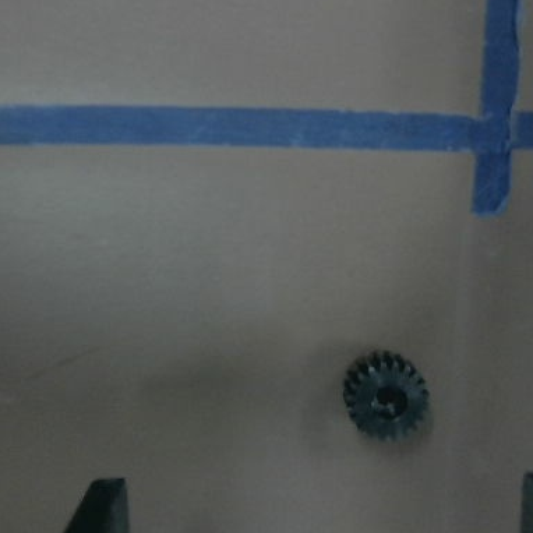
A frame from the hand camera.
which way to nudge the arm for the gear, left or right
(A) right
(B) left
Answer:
A
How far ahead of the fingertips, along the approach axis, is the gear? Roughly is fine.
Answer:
15 mm
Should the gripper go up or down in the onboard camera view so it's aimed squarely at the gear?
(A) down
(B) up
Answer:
B
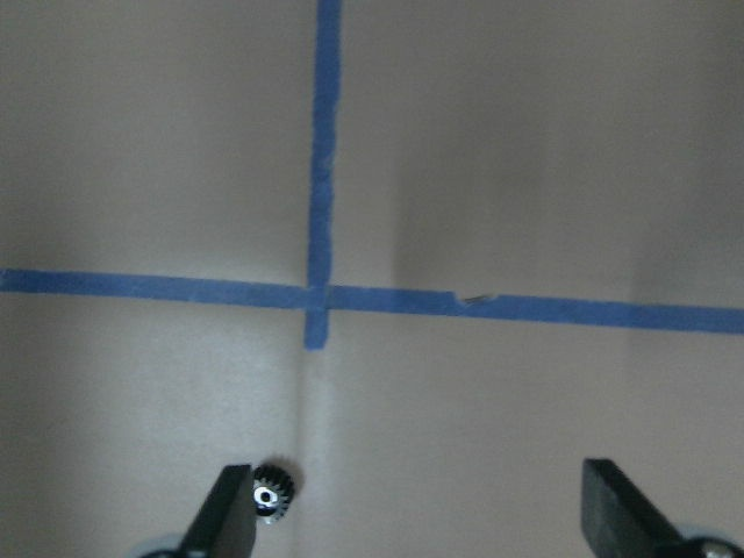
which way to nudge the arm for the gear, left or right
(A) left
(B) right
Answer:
A
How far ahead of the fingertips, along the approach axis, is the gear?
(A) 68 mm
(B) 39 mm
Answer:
A
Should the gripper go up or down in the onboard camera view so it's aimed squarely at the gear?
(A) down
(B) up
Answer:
A
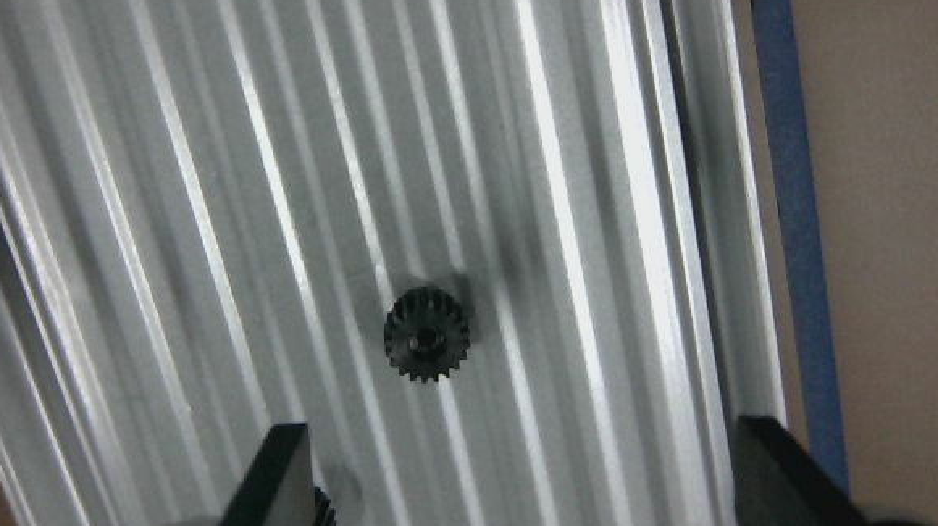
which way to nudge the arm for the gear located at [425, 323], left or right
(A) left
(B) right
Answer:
A
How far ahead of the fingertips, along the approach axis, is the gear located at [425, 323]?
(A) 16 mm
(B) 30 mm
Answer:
B
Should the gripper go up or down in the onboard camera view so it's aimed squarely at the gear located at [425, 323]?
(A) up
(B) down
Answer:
A
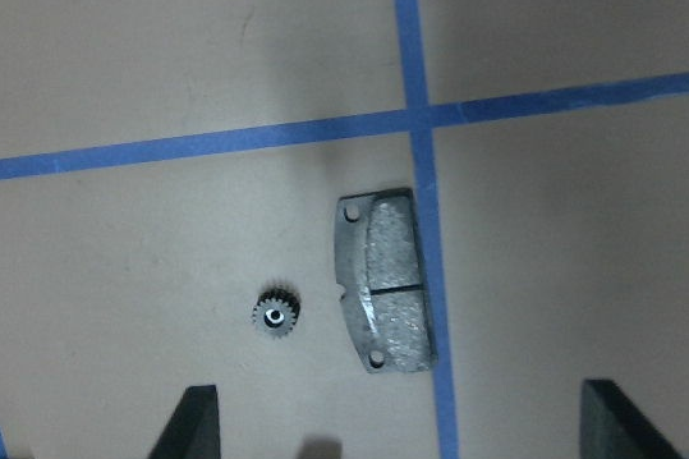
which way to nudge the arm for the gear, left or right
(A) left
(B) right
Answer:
A
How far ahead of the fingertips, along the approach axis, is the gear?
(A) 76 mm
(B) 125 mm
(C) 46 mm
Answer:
B
